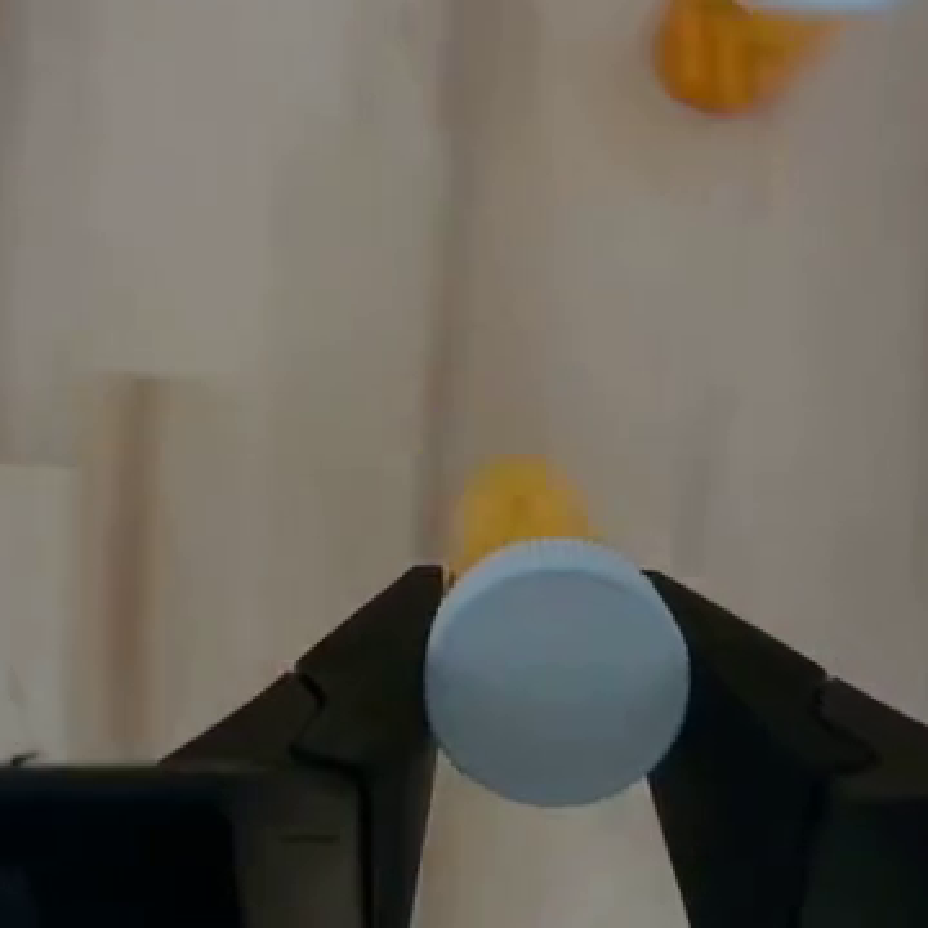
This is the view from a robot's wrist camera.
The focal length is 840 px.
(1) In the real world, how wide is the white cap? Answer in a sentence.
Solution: Edge to edge, the white cap spans 2.5 centimetres.
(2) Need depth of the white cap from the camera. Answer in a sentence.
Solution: In camera coordinates, the white cap has a depth of 7.9 centimetres.
